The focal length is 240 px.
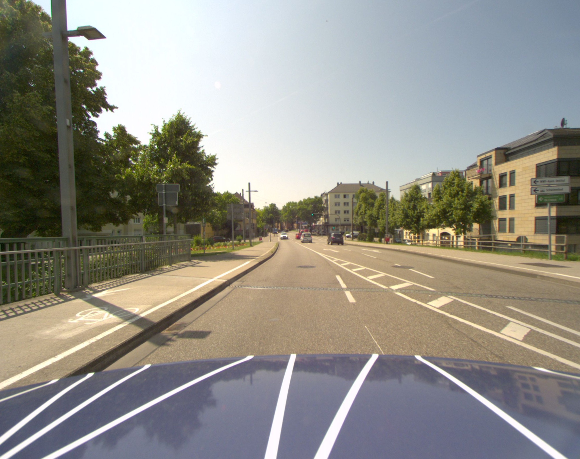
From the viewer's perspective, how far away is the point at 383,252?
62.0ft

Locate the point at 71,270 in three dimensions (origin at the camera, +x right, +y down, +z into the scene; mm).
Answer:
(-5193, 981, 5845)

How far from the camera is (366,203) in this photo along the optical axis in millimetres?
49524

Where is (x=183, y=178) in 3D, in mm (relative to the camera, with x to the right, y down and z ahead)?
(-5932, -2820, 13676)

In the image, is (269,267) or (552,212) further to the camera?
(552,212)

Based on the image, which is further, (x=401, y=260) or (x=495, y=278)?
(x=401, y=260)

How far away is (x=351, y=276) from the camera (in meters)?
8.49

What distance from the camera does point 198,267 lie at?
1046cm

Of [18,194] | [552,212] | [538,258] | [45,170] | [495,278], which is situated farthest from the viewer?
[552,212]

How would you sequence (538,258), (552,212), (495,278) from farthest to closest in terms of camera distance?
(552,212)
(538,258)
(495,278)

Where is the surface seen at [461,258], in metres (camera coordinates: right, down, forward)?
(9.39, 1.58, 13.00)

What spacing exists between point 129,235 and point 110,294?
52101 millimetres

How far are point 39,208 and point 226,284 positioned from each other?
637 inches

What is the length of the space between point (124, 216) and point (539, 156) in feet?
125

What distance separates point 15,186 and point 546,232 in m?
40.5

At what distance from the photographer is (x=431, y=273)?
8990mm

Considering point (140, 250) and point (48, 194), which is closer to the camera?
point (140, 250)

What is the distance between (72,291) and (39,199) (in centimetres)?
1148

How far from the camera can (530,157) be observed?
24.9m

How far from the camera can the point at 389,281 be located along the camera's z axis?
748 cm

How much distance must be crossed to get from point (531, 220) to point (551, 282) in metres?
25.2

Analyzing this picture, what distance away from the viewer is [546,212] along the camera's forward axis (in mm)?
23234

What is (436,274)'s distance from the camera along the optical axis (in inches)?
344
